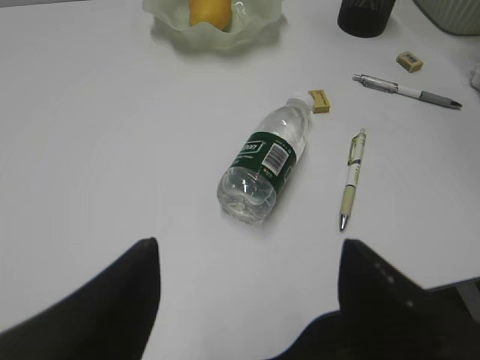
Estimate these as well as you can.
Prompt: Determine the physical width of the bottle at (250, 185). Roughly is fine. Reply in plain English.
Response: About 5 cm across.

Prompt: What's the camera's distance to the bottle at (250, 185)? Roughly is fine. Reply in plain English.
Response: 35 cm from the camera.

